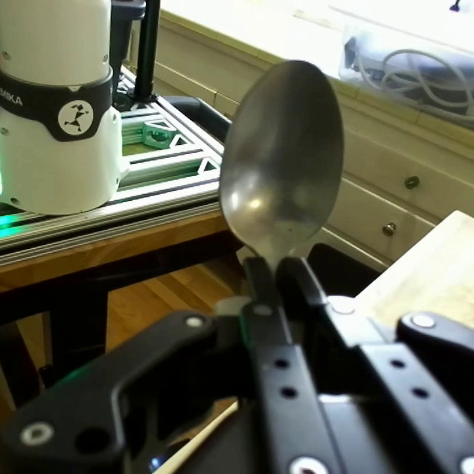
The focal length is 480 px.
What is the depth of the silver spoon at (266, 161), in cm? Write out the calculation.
Actual span ≈ 4.2 cm
Edge pixels: (223, 153), (341, 176)
Apparent span = sqrt((341 - 223)^2 + (176 - 153)^2) = 120 px
Depth = focal length * actual span / apparent span = 480 * 4.2 / 120 = 16.8 cm
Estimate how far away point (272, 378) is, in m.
0.09
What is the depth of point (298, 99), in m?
0.16
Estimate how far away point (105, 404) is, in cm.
9.1
